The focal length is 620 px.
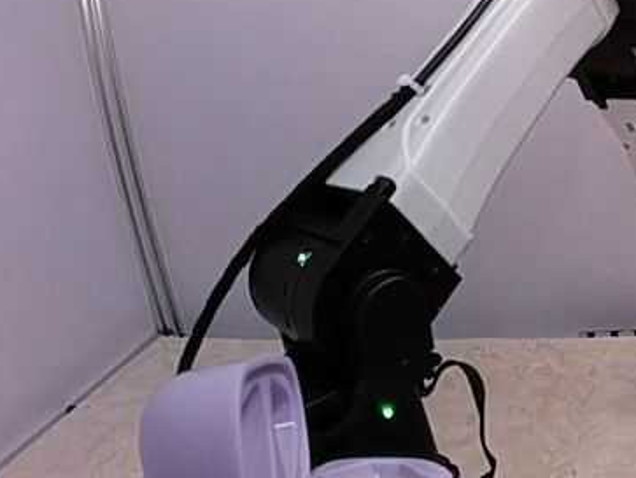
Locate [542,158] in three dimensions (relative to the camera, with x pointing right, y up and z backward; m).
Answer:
(0.267, 0.098, -0.704)

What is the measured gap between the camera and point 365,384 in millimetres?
246

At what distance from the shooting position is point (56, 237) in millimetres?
808

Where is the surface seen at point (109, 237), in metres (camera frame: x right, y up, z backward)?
(-0.317, 0.004, -0.908)

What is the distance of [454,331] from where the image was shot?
0.82 metres

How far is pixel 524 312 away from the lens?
77.7 cm

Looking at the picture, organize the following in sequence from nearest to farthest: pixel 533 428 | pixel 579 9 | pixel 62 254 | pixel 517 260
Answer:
pixel 579 9 → pixel 533 428 → pixel 517 260 → pixel 62 254

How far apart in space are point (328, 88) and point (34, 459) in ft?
1.92

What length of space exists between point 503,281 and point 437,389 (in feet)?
0.67

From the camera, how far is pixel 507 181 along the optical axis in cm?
73.1

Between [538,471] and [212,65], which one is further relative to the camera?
[212,65]

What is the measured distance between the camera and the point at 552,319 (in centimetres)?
76.4

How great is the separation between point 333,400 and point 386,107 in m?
0.13

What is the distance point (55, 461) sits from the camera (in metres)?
0.64

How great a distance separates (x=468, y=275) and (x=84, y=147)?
1.884 feet

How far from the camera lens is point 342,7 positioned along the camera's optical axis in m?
0.74

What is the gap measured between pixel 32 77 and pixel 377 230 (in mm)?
707

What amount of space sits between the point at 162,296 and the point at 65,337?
212 mm

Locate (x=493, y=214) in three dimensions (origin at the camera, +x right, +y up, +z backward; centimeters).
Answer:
(21.8, 3.1, -75.2)

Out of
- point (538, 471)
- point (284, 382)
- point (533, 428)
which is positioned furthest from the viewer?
point (533, 428)

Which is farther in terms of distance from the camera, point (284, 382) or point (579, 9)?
point (579, 9)

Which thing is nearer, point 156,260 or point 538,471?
point 538,471

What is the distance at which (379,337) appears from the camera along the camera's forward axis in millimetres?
240
